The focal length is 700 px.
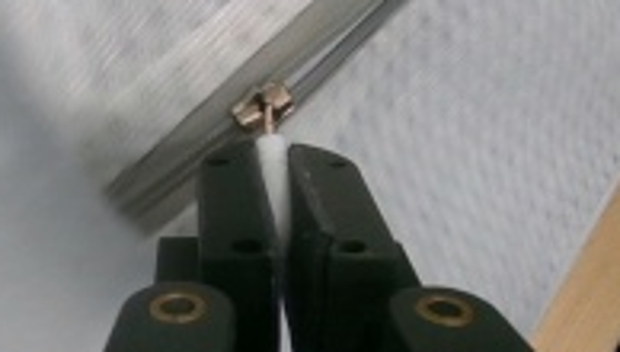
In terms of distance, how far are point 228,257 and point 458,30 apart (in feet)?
0.462

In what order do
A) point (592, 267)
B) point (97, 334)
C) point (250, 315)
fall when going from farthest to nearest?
point (592, 267)
point (97, 334)
point (250, 315)

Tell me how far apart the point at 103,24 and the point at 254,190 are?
0.067m

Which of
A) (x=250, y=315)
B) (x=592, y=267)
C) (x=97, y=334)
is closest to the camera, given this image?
(x=250, y=315)

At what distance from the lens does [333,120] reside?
0.175 metres

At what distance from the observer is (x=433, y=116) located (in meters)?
0.191

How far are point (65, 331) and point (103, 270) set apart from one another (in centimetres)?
1.4

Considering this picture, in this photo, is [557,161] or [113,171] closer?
[113,171]

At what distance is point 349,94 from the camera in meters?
0.180

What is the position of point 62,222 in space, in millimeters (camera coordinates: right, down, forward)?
(-50, 9, 134)

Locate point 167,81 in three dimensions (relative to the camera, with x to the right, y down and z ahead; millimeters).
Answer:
(-29, -19, 142)

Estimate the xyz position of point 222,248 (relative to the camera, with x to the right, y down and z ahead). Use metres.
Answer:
(-0.011, 0.009, 0.088)

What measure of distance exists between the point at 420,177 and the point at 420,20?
4.7 centimetres

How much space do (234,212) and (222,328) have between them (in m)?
0.026

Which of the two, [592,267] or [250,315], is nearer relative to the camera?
[250,315]

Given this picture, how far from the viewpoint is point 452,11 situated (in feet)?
0.683

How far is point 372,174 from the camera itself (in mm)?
175

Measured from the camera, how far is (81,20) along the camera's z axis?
0.483 ft

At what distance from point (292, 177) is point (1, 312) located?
0.060m

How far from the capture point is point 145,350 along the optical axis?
69 millimetres

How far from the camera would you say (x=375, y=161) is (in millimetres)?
177

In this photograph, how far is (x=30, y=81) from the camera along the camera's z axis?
5.63 inches

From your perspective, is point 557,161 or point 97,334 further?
point 557,161
